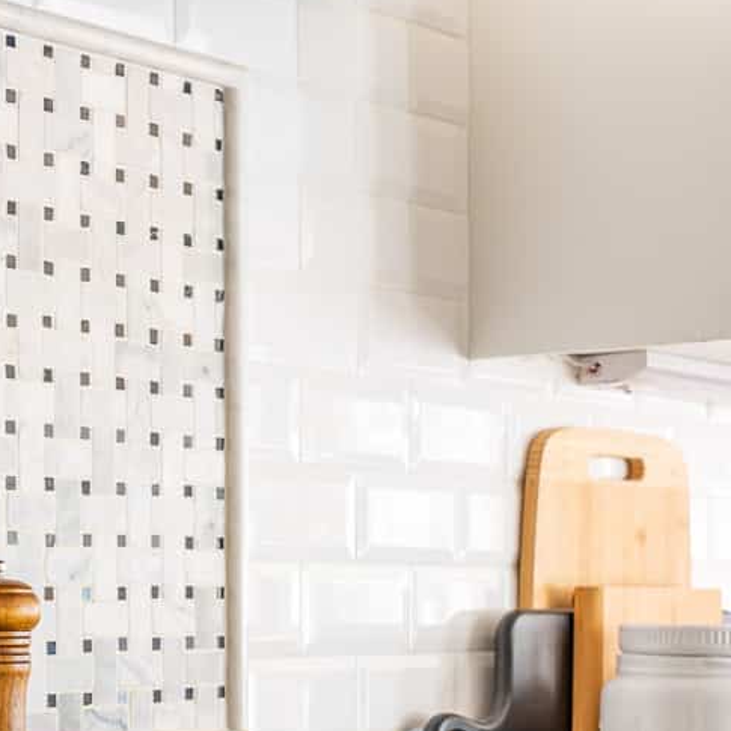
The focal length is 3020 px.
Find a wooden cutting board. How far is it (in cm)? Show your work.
Position in the image: (602, 514)
Endpoints: (520, 578), (680, 454)
Apparent size = √((680 - 520)² + (578 - 454)²) = 202 px
Actual size ≈ 16.8 cm
Depth = focal length · actual size / apparent size = 3020 · 16.8 / 202 = 251.2 cm
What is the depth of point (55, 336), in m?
2.057
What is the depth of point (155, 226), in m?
2.139
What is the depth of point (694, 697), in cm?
227.6
